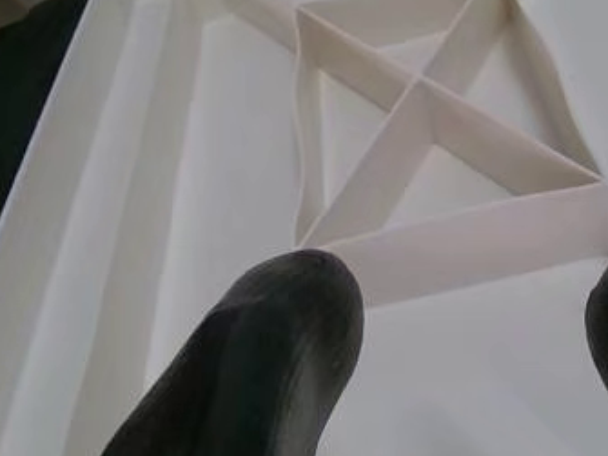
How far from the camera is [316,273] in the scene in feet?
0.295

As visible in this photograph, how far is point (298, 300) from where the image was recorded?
0.273 ft

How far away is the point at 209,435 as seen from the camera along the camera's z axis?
6.4 cm

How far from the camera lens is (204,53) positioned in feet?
1.057

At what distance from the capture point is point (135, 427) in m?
0.067

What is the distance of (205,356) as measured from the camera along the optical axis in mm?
72

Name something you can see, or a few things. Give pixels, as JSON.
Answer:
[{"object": "X-ribbed underside", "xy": [423, 118]}]

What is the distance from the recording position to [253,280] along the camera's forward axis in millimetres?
86

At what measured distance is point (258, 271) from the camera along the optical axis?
9.0 cm
